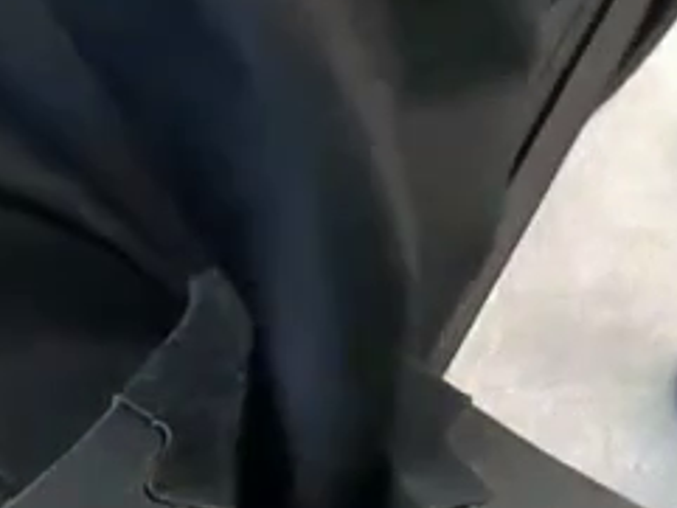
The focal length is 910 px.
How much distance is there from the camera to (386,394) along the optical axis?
0.078 m

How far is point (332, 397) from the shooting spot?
0.260 feet

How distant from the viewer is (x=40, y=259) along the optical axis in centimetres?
14.4

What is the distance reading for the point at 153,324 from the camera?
0.150m

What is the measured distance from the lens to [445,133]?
0.550ft

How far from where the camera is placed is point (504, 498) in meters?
0.064

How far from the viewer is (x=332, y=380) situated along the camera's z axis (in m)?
0.081

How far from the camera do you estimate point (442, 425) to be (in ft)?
0.241

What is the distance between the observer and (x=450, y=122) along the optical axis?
16.8 cm
